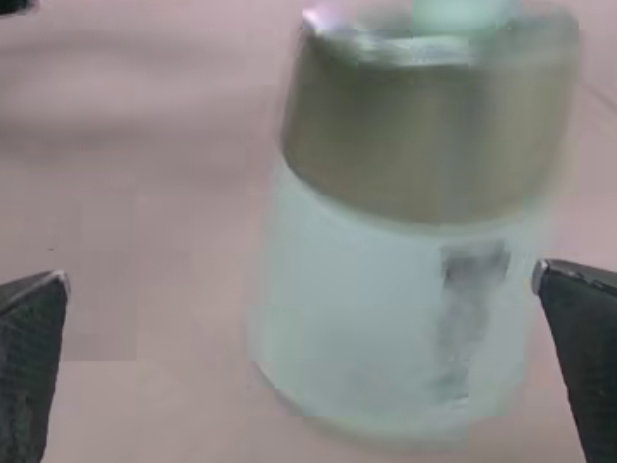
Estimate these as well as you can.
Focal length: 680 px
The spot at pixel (x=602, y=323) appears at a camera distance of 8.5 centimeters.
Looking through the camera, the spot at pixel (x=591, y=379) is about 8.8 centimeters away.
From the look of it, the spot at pixel (x=460, y=76) is 11.6 centimeters from the camera.
Relative to the camera, the spot at pixel (x=533, y=178) sits at a depth of 13.4 centimeters.
The depth of the spot at pixel (x=194, y=367) is 18.8 centimeters.
